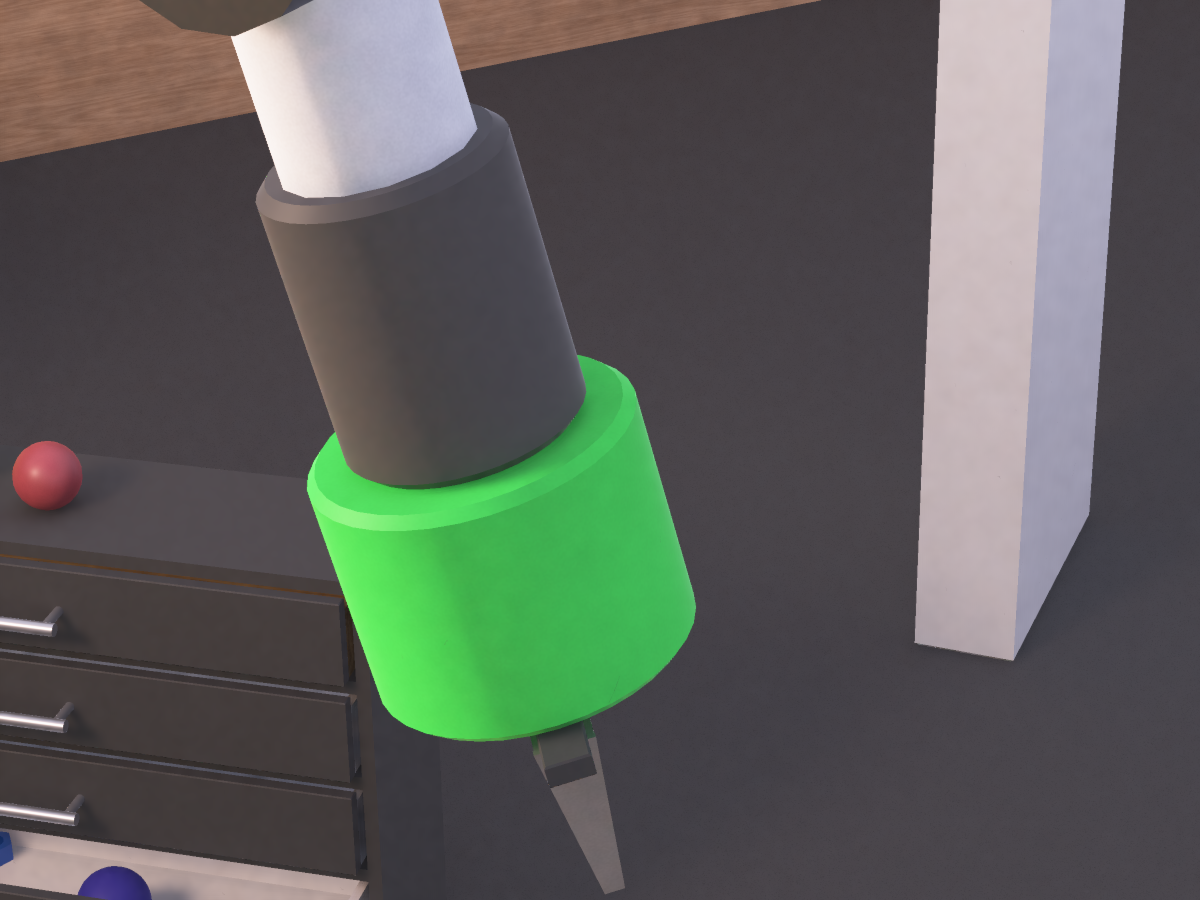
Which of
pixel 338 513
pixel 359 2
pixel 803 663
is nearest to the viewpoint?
pixel 359 2

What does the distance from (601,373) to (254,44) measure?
4.87 inches

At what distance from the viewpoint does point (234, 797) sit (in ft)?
7.631

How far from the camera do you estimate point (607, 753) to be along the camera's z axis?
9.342ft

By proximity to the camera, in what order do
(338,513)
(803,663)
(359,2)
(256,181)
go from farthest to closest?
1. (256,181)
2. (803,663)
3. (338,513)
4. (359,2)

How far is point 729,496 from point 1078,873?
32.65 inches

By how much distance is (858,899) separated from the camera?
2618mm

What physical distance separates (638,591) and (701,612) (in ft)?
8.019

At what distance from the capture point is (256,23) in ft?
1.928

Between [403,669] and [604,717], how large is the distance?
2254 millimetres

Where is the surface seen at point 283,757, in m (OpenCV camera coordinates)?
(-0.256, 0.249, 2.295)

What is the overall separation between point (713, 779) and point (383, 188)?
2224 millimetres

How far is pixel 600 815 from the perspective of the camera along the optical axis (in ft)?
2.277

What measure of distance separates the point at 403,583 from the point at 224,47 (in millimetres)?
3956

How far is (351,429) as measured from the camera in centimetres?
64.9

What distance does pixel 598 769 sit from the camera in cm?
68.0

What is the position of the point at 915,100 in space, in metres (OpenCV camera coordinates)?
(0.510, -0.565, 4.581)

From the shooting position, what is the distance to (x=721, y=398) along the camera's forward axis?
3.587m

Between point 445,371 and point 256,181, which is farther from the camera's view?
point 256,181

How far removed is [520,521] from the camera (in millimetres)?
638

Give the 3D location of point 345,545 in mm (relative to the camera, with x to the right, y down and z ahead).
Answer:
(-59, 22, 656)

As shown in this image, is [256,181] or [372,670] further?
[256,181]
